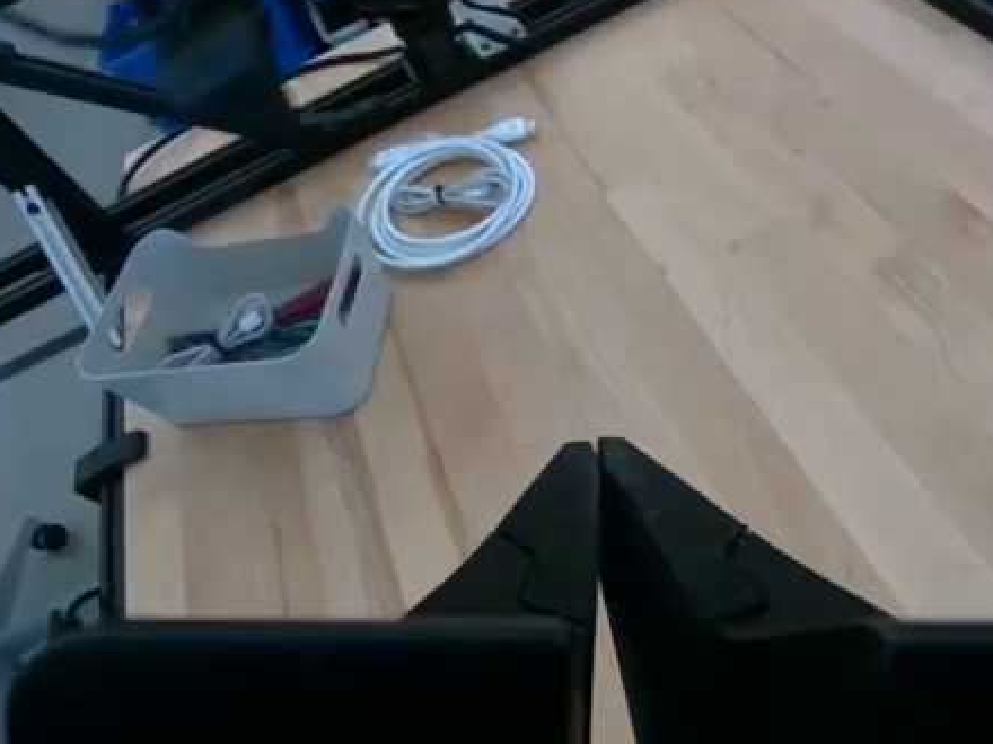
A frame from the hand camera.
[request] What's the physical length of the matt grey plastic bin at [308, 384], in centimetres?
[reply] Maybe 21.6 centimetres.
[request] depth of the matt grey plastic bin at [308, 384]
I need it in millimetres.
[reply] 479 millimetres or so.
